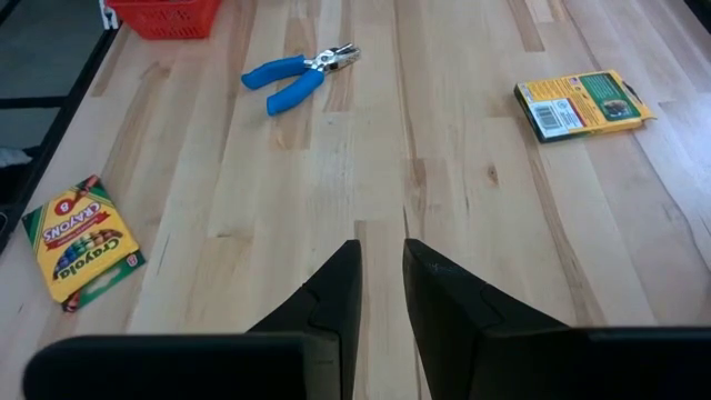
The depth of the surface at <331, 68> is 41.8 centimeters.
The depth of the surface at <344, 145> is 36.5 centimeters.
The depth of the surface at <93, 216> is 32.8 centimeters.
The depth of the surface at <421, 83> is 40.2 centimeters.
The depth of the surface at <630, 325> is 26.5 centimeters.
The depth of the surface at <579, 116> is 35.2 centimeters.
